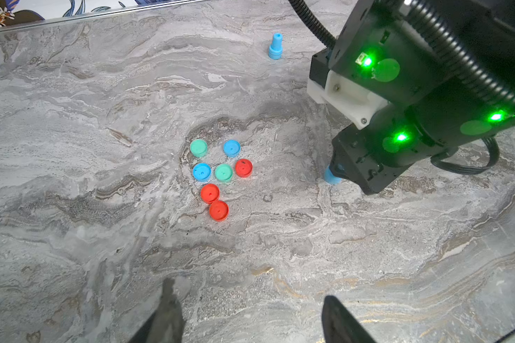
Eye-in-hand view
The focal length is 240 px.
Hey, is the hand aimed at the outer red cap located at 244,165 to within about 41 mm? (Y/N)
N.
Do you know how far the fingertips are from the round blue cap located at 232,146?
The gap is 287 mm.
Is the gap between the fingertips and the green cap located at 223,171 smaller than 400 mm? (Y/N)
Y.
fingertips to the outer red cap located at 244,165, forward component along the gripper's axis only?
Something like 259 mm.
